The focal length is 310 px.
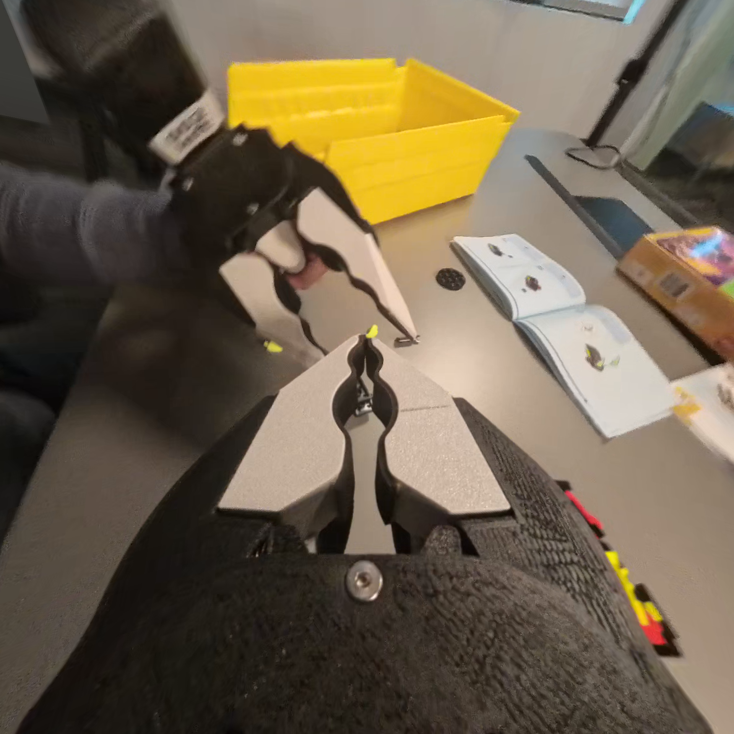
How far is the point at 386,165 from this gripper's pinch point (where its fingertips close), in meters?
0.259

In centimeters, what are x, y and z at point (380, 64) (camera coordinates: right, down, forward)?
(1.9, -42.6, 43.4)

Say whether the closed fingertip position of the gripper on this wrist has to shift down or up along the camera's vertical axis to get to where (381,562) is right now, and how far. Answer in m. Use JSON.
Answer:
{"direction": "down", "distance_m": 0.047}

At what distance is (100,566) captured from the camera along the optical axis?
0.168 meters

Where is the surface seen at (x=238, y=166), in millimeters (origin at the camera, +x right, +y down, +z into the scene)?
(-74, -115, 177)

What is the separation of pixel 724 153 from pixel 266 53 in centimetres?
352.9

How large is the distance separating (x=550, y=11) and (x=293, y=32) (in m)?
1.742

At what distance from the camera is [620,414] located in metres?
0.267

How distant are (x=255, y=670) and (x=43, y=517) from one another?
0.731 ft

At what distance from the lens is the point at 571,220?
1.490 feet

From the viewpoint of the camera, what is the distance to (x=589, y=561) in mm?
56

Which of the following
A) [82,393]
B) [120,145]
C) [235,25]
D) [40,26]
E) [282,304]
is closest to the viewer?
[40,26]

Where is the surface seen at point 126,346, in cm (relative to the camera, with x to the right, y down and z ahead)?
(-19.2, -1.6, 24.6)

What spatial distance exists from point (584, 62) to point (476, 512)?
365.3 cm

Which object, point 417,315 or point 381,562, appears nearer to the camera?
point 381,562

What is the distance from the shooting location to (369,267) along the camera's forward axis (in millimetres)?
172

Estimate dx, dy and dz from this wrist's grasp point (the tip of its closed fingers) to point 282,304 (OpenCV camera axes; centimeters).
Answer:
(-4.8, -2.2, 2.3)

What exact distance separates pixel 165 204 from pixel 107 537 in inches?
9.57

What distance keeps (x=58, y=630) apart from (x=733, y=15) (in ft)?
12.734

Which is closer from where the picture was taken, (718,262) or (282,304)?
(282,304)

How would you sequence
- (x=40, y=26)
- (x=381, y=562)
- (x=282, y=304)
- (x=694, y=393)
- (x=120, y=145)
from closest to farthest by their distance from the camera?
(x=381, y=562) → (x=40, y=26) → (x=282, y=304) → (x=694, y=393) → (x=120, y=145)

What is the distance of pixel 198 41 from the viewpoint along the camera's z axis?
1.945 meters

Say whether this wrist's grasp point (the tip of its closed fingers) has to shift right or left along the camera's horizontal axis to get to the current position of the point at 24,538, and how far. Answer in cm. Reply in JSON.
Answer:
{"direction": "left", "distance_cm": 18.9}

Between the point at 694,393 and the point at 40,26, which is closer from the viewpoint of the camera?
the point at 40,26

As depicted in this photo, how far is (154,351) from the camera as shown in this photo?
0.810ft

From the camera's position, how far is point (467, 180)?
42.3 centimetres

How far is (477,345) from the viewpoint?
0.967ft
